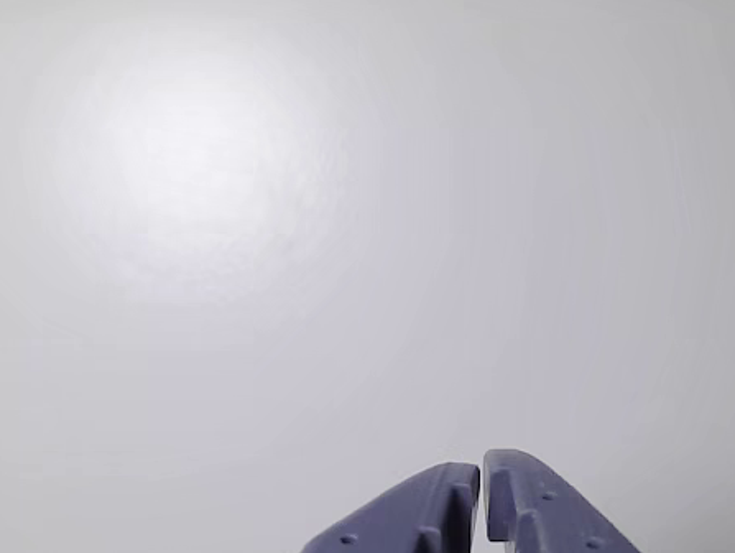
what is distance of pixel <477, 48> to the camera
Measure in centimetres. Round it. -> About 31 cm from the camera.
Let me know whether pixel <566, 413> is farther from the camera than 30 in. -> no
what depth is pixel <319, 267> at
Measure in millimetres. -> That's 303 mm.
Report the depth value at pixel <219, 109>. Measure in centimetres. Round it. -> Around 31 cm.
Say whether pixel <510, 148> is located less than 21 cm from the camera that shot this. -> no
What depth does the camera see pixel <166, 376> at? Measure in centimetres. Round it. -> It's roughly 30 cm from the lens.
